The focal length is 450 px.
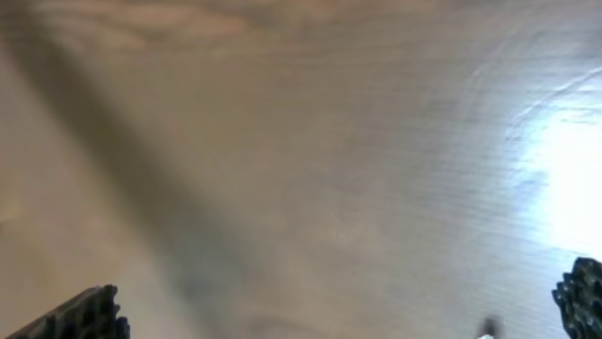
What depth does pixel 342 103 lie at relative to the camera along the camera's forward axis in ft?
0.57

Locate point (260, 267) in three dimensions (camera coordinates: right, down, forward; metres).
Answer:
(-0.024, 0.060, 0.282)

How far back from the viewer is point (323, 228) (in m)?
0.22

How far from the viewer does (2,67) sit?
43.0cm

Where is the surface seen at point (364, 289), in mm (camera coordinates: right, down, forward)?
(32, 59, 222)

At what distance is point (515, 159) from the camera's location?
0.452 feet

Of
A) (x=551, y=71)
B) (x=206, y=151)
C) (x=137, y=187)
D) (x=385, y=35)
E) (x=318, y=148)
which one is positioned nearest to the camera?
(x=551, y=71)

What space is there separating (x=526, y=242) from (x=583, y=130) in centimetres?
4.6

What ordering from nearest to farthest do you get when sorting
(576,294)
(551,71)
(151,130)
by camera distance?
(576,294), (551,71), (151,130)

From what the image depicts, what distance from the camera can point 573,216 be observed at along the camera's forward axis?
0.439 ft

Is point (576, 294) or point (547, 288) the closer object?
point (576, 294)

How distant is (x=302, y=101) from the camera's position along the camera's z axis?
18.8 cm

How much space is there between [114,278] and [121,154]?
0.781 ft

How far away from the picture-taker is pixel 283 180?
223 mm

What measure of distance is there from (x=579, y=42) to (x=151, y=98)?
228 millimetres

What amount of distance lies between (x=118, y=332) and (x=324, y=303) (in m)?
0.16

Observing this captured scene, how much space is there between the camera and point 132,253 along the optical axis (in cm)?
43.4

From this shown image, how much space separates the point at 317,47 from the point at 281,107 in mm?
38

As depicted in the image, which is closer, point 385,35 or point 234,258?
point 385,35

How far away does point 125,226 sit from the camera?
412mm

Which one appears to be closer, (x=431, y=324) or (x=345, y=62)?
(x=345, y=62)

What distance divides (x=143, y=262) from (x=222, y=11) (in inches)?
11.79

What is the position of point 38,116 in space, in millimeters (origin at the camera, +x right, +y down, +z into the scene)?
(-246, -50, 430)
